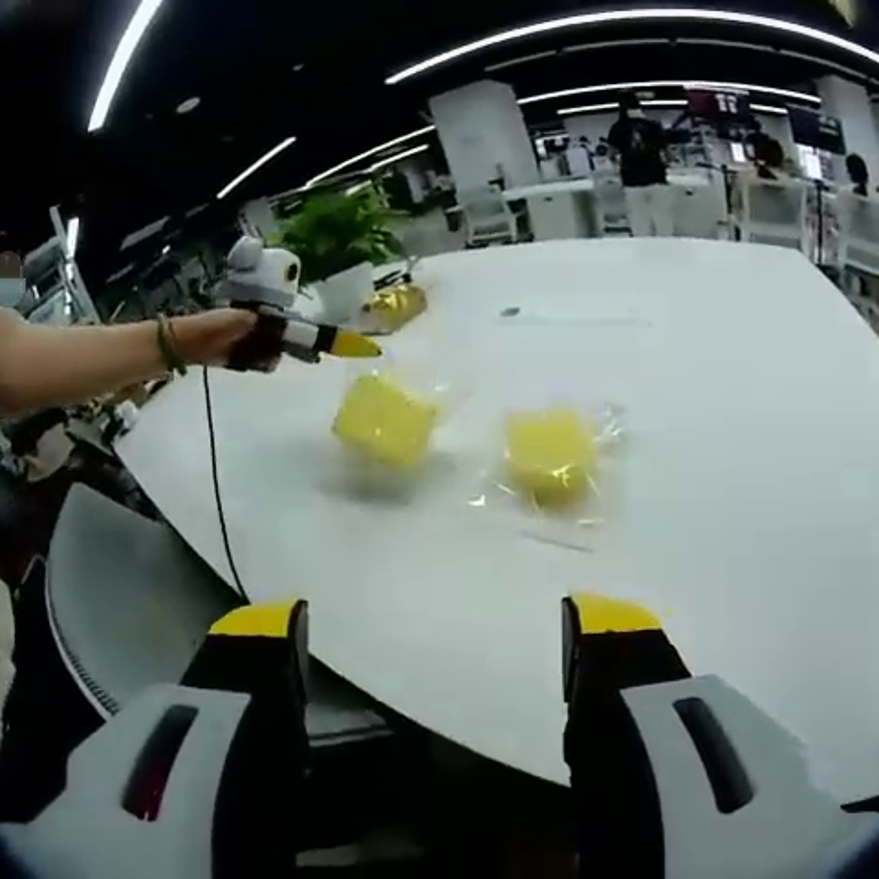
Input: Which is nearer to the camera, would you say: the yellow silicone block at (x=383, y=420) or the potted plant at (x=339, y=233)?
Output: yellow silicone block
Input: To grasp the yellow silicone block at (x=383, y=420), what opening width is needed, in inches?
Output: 3.8
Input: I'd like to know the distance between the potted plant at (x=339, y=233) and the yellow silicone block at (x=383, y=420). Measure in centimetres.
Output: 62.8
